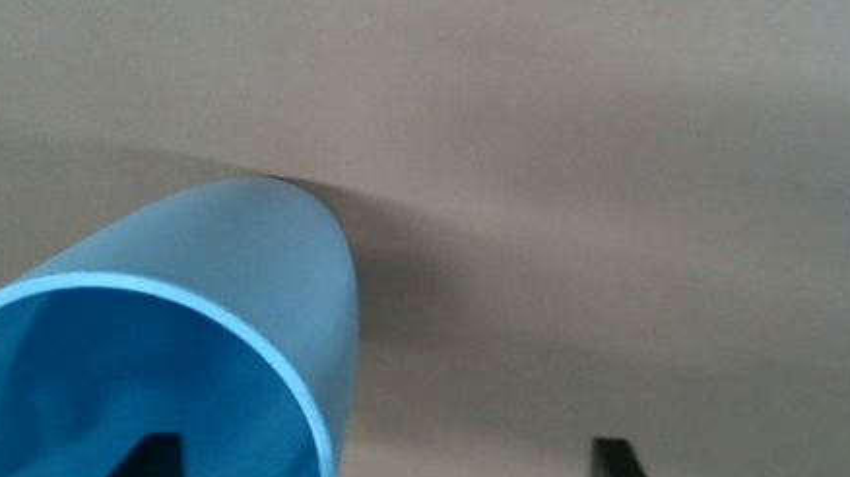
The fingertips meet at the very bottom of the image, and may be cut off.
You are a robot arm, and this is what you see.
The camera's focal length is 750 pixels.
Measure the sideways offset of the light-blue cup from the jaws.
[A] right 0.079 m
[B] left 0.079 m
[B]
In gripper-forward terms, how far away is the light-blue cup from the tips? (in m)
0.025 m
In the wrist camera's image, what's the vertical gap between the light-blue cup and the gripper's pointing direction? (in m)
up 0.009 m
